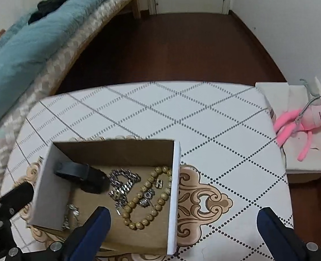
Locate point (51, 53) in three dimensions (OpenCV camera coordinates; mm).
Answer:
(-384, -285, 493)

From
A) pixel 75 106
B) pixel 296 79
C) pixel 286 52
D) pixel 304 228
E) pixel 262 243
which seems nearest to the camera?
pixel 262 243

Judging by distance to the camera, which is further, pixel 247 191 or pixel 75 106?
pixel 75 106

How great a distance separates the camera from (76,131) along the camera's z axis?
31.2 centimetres

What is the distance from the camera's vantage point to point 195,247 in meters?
0.181

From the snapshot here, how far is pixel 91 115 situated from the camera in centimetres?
32.8

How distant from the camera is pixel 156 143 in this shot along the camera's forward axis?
0.659 feet

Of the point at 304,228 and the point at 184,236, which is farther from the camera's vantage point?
the point at 304,228

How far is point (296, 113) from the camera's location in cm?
54.4

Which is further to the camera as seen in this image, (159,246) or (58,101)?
(58,101)

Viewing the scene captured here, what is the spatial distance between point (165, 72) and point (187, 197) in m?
0.978

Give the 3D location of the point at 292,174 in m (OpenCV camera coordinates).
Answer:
(0.464, 0.141, 0.484)

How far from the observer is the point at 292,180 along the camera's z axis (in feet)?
1.681

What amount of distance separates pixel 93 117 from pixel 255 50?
4.634 feet

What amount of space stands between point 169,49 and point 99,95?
1.069m

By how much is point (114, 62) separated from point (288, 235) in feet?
4.471

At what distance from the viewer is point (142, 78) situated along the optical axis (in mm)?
1077

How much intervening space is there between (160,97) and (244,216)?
24.7 centimetres

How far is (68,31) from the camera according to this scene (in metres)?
0.551

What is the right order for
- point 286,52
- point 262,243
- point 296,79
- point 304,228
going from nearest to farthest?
1. point 262,243
2. point 304,228
3. point 296,79
4. point 286,52

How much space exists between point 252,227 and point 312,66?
85.0cm

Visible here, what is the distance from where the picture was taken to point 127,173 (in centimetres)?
24.7

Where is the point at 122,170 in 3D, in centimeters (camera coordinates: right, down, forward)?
(-5.6, 5.7, 24.9)
